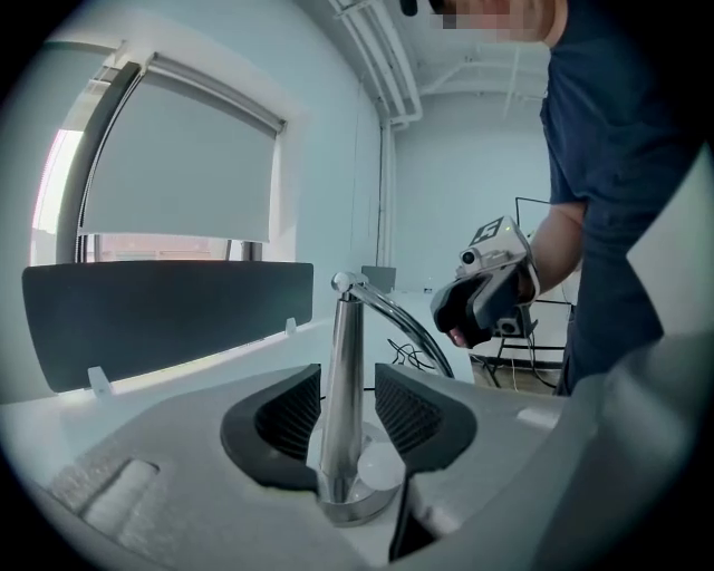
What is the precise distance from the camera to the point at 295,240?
655 mm

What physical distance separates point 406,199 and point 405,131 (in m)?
0.96

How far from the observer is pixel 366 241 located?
1332mm

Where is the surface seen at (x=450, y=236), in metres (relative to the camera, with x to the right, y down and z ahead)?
(0.950, -0.476, 1.546)

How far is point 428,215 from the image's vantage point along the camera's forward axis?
1609 millimetres

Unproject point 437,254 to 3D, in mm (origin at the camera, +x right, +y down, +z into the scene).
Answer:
(832, -297, 1608)

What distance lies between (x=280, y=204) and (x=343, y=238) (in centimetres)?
42.1

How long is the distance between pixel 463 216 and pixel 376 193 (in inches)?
35.90

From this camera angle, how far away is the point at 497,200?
4.287 ft

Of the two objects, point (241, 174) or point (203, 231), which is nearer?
point (203, 231)

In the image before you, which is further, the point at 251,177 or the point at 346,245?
the point at 346,245

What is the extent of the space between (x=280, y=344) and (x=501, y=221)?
2.029 ft

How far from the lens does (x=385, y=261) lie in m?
1.60

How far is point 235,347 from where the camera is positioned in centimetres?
39.8

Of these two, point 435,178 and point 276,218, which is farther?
point 435,178

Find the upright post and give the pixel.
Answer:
[341,378]

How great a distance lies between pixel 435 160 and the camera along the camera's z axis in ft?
4.97

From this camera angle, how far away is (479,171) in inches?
52.95
